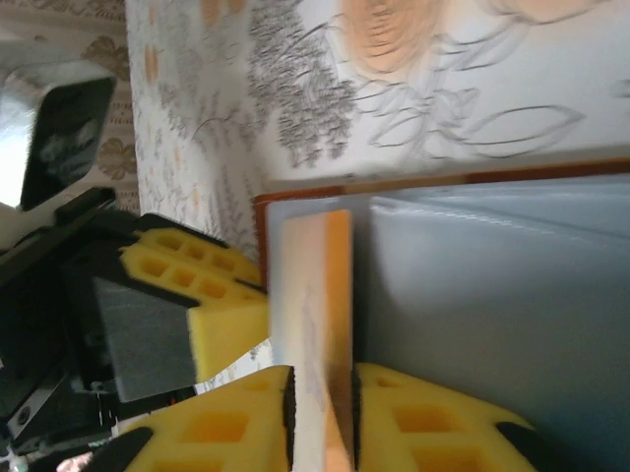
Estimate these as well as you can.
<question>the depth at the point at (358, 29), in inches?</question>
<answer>4.0 in.</answer>
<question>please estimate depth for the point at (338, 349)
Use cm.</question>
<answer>9.7 cm.</answer>
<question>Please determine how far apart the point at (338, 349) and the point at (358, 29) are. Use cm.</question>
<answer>8.4 cm.</answer>
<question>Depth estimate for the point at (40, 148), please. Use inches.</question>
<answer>4.5 in.</answer>
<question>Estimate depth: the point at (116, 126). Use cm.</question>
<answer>58.0 cm.</answer>
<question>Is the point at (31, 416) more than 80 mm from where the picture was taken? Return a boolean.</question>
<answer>True</answer>
